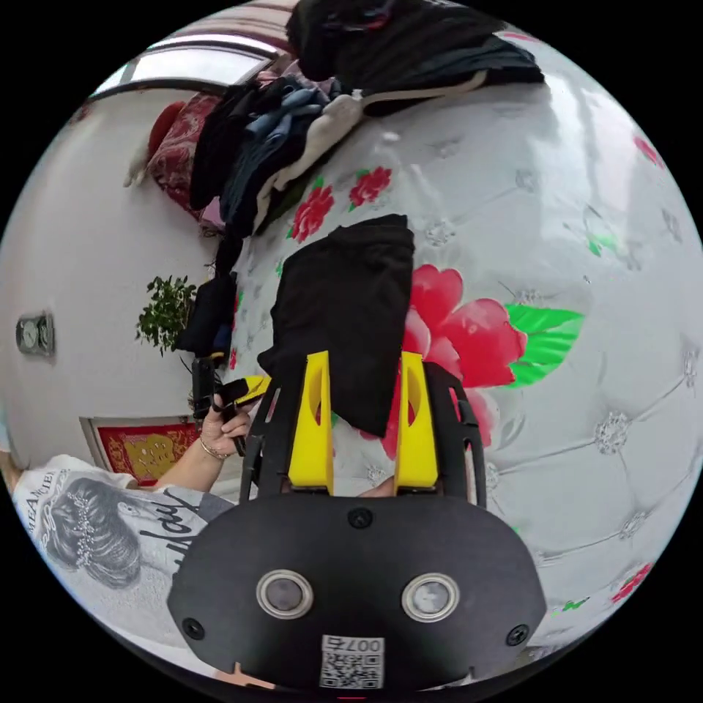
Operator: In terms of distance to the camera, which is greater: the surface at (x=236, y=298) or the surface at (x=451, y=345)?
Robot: the surface at (x=236, y=298)
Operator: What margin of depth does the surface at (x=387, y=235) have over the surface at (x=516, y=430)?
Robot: about 10.0 cm
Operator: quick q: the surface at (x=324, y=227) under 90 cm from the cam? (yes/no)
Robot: yes
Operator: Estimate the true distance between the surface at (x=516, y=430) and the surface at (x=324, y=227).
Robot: about 48.3 cm
